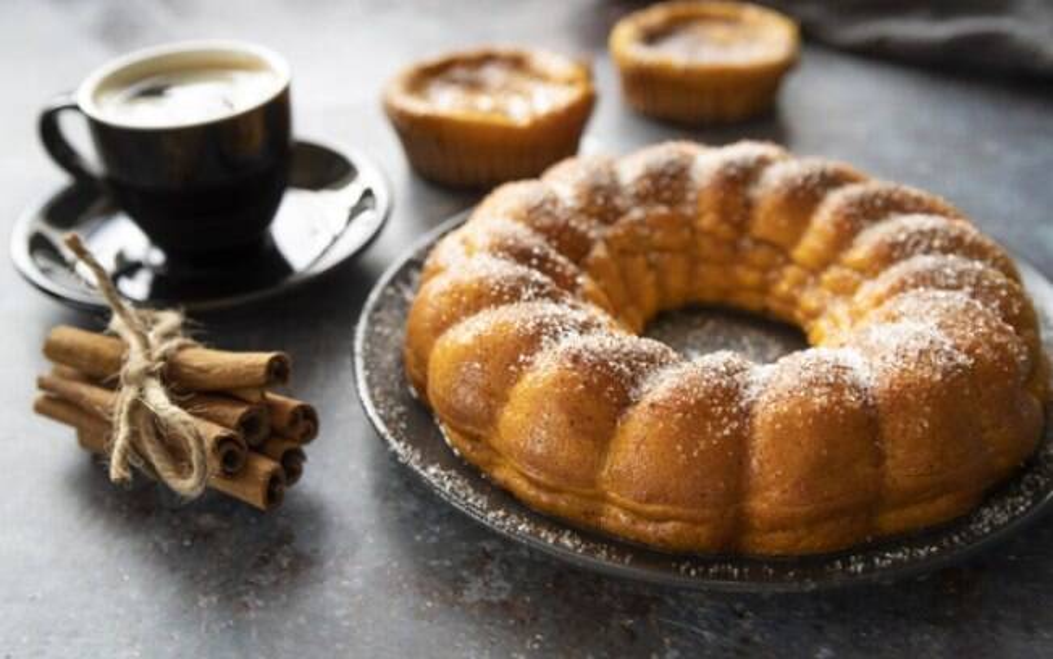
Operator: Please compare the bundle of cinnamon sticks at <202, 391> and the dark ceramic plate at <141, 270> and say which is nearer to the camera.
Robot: bundle of cinnamon sticks
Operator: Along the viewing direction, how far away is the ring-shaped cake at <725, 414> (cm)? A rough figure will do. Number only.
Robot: 54
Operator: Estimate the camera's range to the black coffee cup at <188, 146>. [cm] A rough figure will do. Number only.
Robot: 66
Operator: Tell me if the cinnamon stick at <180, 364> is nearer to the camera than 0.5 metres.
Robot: No.
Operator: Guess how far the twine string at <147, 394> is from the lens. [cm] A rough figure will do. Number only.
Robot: 57
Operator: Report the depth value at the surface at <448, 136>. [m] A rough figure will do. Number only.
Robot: 0.77
